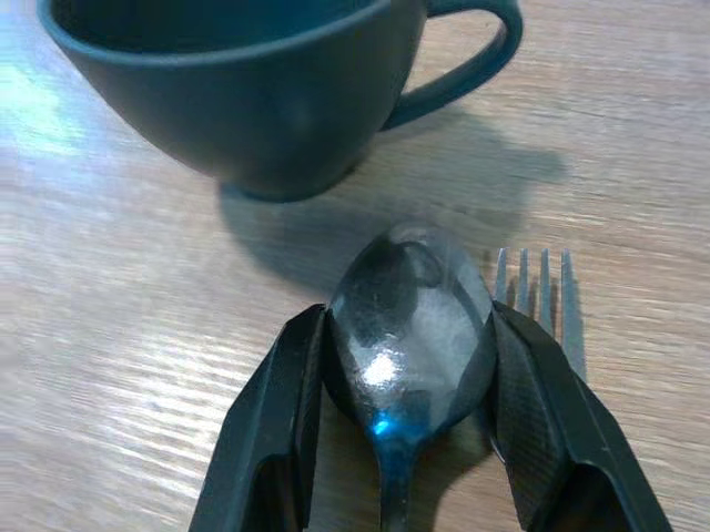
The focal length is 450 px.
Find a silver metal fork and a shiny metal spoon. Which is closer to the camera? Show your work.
Silver metal fork: at (545, 297), depth ≈ 11.6 cm
Shiny metal spoon: at (409, 334), depth ≈ 9.0 cm
Depths: 9.0 < 11.6
Answer: shiny metal spoon
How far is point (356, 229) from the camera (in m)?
0.133
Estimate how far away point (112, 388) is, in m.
0.113
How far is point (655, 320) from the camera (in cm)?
11.1
